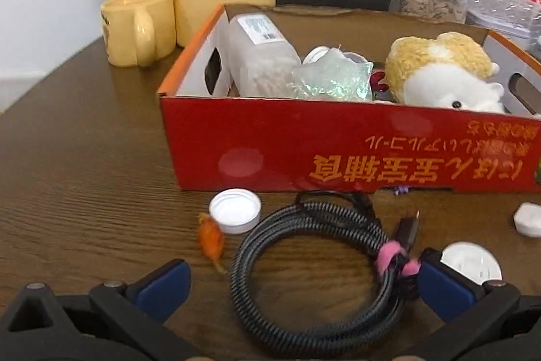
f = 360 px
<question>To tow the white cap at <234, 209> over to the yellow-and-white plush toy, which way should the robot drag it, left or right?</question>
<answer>Right.</answer>
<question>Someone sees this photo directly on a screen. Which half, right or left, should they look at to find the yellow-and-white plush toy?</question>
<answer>Right.</answer>
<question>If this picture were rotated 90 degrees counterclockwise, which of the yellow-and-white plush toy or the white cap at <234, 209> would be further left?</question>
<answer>The yellow-and-white plush toy.</answer>
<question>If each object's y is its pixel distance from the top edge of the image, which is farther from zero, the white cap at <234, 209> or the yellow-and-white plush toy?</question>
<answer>The white cap.</answer>
